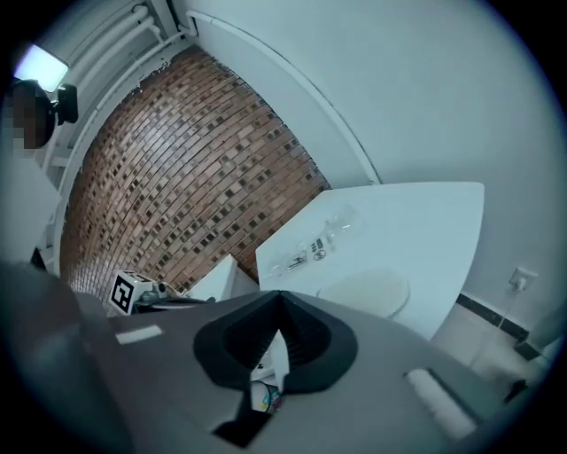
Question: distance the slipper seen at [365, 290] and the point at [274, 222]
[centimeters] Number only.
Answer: 72.4

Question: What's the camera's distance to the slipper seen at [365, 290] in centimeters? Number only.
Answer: 21.3

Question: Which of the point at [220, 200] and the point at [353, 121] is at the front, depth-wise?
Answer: point at [353, 121]

